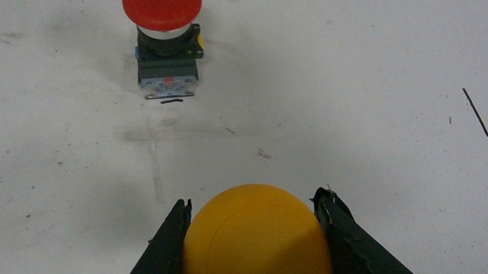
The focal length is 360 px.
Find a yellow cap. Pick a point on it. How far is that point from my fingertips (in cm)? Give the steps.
Where the fingertips would meet: pixel (236, 205), depth ≈ 10.0 cm
Yellow cap: pixel (258, 264), depth ≈ 7.6 cm
Forward = object depth − fingertip depth = 7.6 − 10.0 = -2.4 cm
Right of the fingertips ≈ 0.3 cm
Down from the fingertips ≈ 0.7 cm
Distance = √(forward² + right² + down²) = √((-2.4)² + 0.3² + 0.7²) = 2.5 cm
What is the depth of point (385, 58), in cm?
26.1
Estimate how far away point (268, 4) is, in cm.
27.5
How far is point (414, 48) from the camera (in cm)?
26.7
